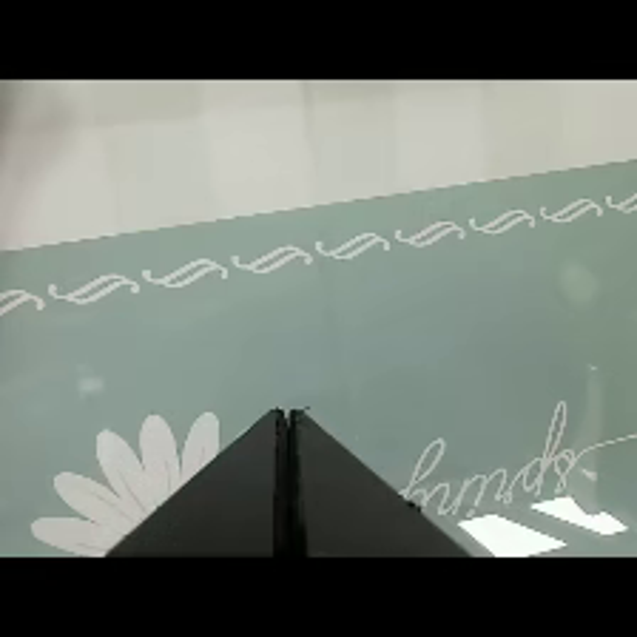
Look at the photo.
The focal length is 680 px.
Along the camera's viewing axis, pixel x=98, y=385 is 0.259 meters out.
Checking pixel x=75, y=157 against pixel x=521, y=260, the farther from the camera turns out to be pixel x=521, y=260.
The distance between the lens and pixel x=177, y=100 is 0.251 meters.
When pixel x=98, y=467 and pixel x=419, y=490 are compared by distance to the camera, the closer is pixel x=98, y=467.
